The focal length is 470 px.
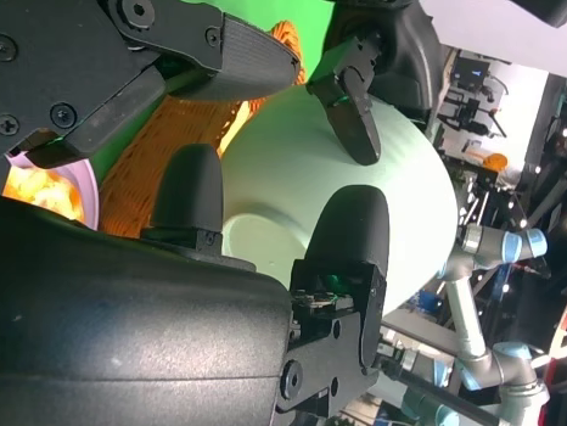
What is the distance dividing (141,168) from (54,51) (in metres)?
0.363

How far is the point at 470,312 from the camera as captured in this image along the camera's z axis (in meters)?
1.440

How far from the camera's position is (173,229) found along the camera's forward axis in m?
0.132

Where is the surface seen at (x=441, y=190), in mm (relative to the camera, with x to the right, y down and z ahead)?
(109, -16, 322)

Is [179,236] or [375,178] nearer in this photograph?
[179,236]

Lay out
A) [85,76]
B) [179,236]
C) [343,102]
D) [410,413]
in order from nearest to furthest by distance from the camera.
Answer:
1. [85,76]
2. [179,236]
3. [343,102]
4. [410,413]

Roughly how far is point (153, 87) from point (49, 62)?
0.76 inches

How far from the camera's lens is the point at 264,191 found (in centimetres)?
31.2

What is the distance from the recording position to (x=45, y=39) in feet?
0.223

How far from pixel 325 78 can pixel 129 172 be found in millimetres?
223

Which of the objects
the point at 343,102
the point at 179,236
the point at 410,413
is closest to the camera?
the point at 179,236

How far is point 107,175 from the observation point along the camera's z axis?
42.5cm

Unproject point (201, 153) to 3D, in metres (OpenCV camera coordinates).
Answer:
(-0.025, -0.018, 0.143)

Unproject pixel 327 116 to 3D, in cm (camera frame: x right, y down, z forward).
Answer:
(2.7, -6.0, 28.7)

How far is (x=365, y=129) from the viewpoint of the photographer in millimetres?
283

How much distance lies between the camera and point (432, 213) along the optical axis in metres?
0.321

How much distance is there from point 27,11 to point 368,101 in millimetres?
240

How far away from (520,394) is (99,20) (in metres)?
1.667

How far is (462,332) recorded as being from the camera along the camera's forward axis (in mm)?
1455

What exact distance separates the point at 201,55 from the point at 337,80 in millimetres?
193

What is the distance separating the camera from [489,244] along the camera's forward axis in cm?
115.5

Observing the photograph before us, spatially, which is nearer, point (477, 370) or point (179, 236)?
point (179, 236)
